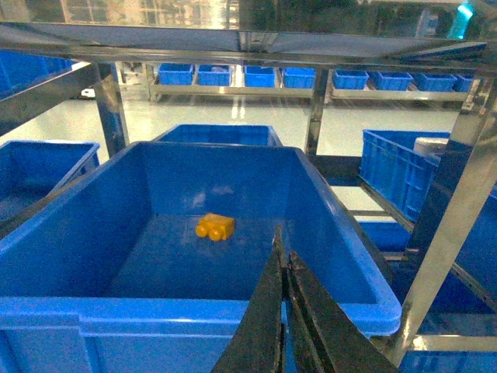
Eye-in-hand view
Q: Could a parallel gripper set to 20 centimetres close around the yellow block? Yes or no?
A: yes
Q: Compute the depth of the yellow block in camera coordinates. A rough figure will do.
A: 62 centimetres
